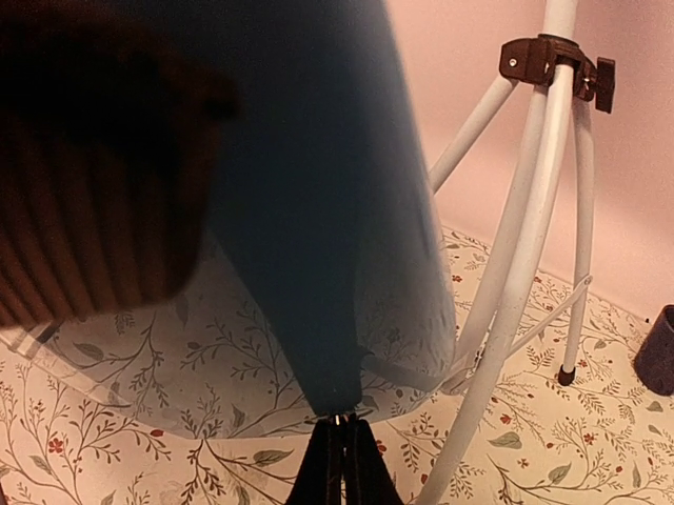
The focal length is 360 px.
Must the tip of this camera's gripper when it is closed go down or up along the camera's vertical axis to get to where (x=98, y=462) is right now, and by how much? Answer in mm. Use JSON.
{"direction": "down", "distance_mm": 116}

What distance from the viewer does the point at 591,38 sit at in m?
0.385

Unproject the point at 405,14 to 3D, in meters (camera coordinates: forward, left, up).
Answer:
(0.558, -0.124, 0.436)

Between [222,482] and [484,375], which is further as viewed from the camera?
[222,482]

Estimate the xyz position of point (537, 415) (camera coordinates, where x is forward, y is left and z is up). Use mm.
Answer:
(290, -195, -162)

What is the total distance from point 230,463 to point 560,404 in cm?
32.1

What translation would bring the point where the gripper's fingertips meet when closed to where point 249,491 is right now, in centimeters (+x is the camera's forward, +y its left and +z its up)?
(12.2, 6.7, -12.4)

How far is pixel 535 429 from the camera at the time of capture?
27.5cm

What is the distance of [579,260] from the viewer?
0.235 meters

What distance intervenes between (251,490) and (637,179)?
62.6 cm

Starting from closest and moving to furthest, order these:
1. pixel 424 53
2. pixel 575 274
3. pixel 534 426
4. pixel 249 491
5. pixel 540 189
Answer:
pixel 540 189, pixel 249 491, pixel 575 274, pixel 534 426, pixel 424 53

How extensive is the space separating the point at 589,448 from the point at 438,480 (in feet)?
0.700

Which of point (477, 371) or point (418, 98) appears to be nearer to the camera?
point (477, 371)

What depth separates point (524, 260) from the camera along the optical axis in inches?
5.99

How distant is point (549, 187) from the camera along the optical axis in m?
0.147

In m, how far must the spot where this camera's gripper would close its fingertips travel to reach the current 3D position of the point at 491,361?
0.096

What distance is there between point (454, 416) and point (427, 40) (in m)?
0.593

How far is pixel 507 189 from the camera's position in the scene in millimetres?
565

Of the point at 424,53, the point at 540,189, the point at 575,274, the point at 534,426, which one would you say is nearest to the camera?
the point at 540,189

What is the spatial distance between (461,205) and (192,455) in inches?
22.59

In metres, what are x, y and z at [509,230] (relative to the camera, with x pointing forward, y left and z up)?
(0.210, -0.108, 0.012)

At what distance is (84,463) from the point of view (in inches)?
7.87

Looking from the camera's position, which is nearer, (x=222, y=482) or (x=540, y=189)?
(x=540, y=189)

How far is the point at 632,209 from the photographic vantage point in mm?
430

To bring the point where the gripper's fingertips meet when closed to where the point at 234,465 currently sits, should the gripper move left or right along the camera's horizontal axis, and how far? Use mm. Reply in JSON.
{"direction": "left", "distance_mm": 81}

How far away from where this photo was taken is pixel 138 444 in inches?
9.05

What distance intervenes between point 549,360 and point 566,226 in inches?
10.39
